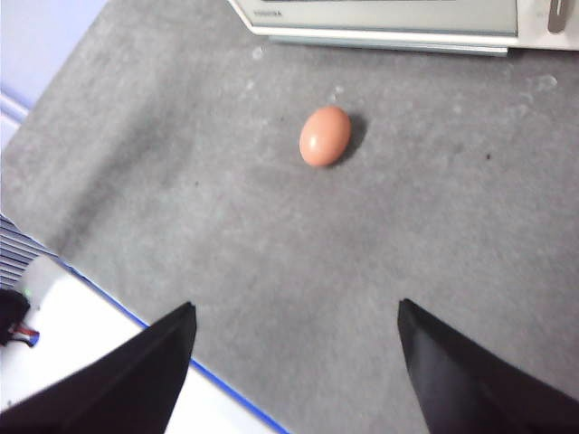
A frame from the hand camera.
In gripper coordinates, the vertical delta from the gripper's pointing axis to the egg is 8 millimeters up.
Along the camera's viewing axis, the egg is 361 millimeters out.
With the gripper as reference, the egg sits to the right.
